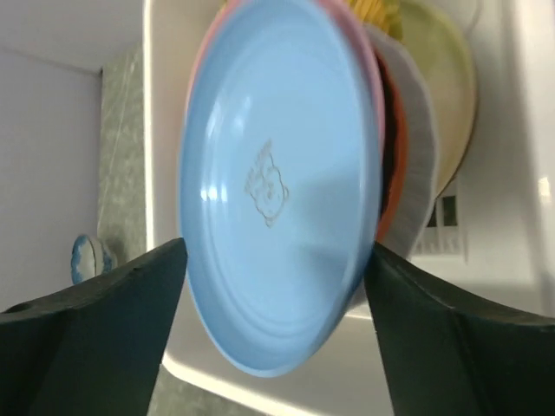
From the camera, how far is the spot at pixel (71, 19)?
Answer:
around 57.9cm
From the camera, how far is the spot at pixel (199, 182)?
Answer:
around 25.6cm
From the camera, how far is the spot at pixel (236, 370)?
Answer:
around 23.4cm
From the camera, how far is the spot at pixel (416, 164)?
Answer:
around 18.0cm
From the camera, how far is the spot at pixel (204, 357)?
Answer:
around 25.7cm
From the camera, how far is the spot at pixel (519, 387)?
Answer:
around 5.4cm
